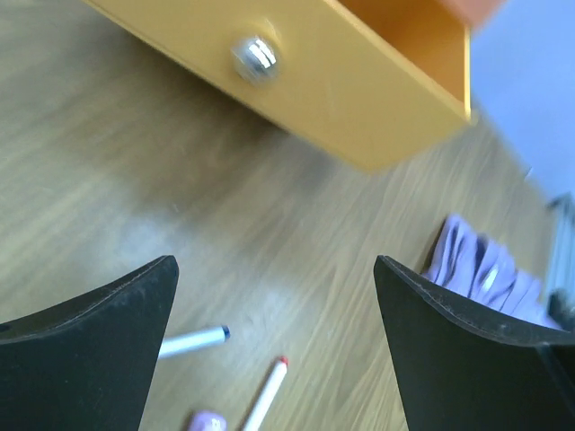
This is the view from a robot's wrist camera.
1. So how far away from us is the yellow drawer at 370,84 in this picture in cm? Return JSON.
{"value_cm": 17.1}
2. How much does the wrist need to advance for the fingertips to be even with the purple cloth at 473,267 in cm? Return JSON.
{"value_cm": 13.7}
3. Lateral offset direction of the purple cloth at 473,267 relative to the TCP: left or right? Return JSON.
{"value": "right"}
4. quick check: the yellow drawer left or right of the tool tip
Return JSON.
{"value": "right"}
